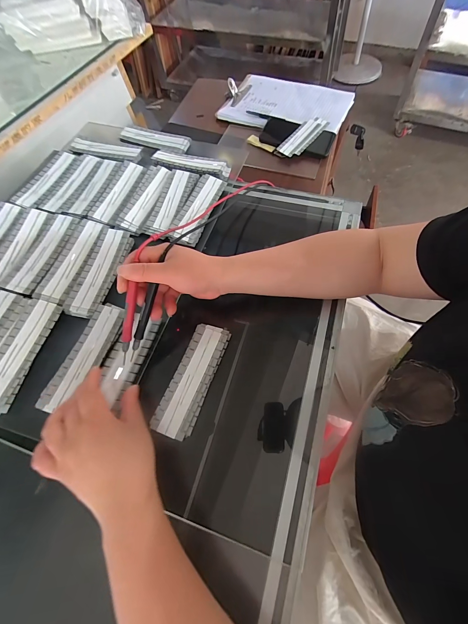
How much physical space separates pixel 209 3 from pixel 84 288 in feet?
8.766

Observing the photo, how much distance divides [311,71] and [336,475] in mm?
2618

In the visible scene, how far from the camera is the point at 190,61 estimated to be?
6.866 feet

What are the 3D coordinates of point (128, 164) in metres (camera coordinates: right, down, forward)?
(-0.178, -0.261, 0.491)

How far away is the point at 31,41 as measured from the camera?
0.595 meters

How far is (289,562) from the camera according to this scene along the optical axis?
259 mm

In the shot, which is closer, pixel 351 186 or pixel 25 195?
pixel 25 195

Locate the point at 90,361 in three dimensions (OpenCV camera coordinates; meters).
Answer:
(-0.166, 0.057, 0.352)

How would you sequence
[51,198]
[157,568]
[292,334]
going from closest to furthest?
[157,568] → [51,198] → [292,334]

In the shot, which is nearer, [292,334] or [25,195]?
[25,195]

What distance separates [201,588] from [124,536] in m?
0.073

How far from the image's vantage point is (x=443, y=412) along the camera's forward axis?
229 millimetres

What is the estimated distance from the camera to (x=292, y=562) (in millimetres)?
259

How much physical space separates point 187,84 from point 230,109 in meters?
1.749

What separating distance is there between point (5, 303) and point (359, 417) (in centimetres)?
54.6

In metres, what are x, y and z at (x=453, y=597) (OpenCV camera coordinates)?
(0.125, 0.160, 0.150)

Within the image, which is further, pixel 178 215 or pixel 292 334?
pixel 292 334

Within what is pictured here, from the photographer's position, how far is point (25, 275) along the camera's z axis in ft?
1.346

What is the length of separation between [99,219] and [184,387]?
0.969 ft

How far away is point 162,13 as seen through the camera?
168.7cm

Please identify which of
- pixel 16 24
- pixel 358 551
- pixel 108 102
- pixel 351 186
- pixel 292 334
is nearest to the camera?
pixel 358 551

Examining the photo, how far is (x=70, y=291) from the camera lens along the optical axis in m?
0.396

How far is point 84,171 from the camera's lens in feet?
1.636
